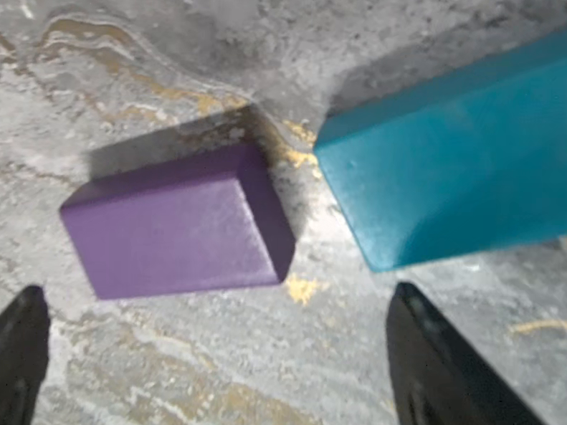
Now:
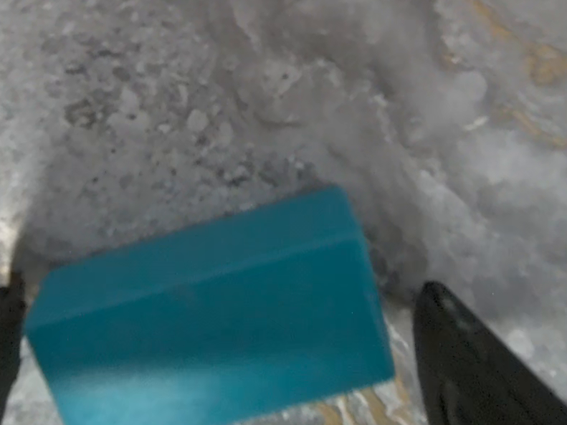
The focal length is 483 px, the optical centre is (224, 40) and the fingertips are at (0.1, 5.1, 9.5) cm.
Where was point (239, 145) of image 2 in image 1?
out of view
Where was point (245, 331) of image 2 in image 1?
[521, 148]
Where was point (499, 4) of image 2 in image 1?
out of view
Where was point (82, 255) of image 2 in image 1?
[353, 105]
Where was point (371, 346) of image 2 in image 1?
out of view
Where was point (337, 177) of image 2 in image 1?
out of view
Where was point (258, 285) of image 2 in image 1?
[530, 100]
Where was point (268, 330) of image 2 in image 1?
[546, 147]
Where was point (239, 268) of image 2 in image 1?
[506, 85]
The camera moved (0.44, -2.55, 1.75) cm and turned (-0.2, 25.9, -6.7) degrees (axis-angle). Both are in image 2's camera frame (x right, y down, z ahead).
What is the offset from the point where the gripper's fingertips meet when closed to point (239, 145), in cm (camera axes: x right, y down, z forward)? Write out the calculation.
Match in image 1: out of view, so can't triangulate
Estimated depth ≈ 9.2 cm
Right of the camera = (x - centre x) · depth / focal length = (239 - 224) · 9.2 / 483 = 0.3 cm
Down from the camera = (y - centre y) · depth / focal length = (145 - 40) · 9.2 / 483 = 2.0 cm
From the fingertips = (right, down, depth) - fingertips = (0.3, 2.0, 9.2) - (0.1, 5.1, 9.5) = (0.2, -3.1, -0.3) cm
Between the fingers? no
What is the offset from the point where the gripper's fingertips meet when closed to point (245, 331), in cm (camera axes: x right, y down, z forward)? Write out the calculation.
Match in image 1: (521, 148)
Lens distortion: small
Corrected for the turn = (521, 148) rotated by (0.2, -25.9, 6.7) degrees = (261, 149)
Parallax in y = 149 - 331 = -182 px
Pixels from centre = 149 - 40 = 109 px
Depth = (focal length · move down - pixels from centre · move ahead) / parallax = (483 · (-2.55) - 109 · 1.75) / (-182) = (-1231.65 - 190.75) / (-182) = -1422.4 / (-182) = 7.8 cm
Right of the camera ≈ 0.3 cm
Down from the camera ≈ 4.4 cm
From the fingertips = (right, down, depth) - fingertips = (0.3, 4.4, 7.8) - (0.1, 5.1, 9.5) = (0.2, -0.7, -1.7) cm
Between the fingers? maybe
